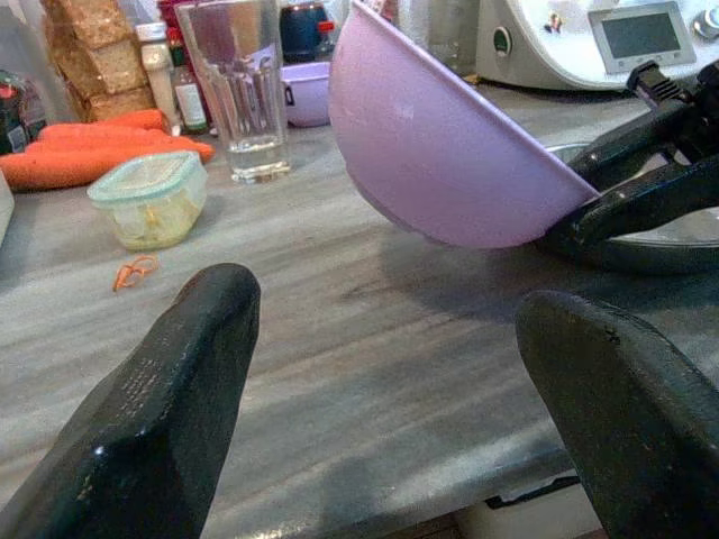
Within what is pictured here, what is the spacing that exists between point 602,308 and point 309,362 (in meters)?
0.138

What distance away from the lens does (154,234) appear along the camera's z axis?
0.302 metres

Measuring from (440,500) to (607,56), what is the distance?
558mm

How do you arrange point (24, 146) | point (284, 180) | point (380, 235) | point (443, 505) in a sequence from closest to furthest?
point (443, 505), point (380, 235), point (284, 180), point (24, 146)

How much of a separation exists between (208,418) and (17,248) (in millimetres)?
353

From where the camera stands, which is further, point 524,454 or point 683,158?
point 683,158

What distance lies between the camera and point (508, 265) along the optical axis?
0.812 feet

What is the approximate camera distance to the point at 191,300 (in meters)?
0.079

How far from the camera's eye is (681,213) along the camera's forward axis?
0.184 m

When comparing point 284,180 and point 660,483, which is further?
point 284,180

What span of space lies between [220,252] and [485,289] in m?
0.170

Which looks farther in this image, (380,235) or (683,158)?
(380,235)

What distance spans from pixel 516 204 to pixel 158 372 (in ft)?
0.458

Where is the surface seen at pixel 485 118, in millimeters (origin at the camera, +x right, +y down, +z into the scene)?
(40, -48, 147)

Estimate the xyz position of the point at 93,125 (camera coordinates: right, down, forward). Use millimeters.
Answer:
(-304, -160, 509)

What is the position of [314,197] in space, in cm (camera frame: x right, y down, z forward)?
(-3.9, -5.6, 36.4)

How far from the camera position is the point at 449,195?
0.166m

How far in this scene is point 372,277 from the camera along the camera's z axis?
0.823ft

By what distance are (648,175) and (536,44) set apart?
16.32 inches

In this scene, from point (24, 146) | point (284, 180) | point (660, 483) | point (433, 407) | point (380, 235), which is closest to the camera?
point (660, 483)

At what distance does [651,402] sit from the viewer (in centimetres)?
6.2

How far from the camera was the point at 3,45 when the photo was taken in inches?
21.23

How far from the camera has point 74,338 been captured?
23.0 cm
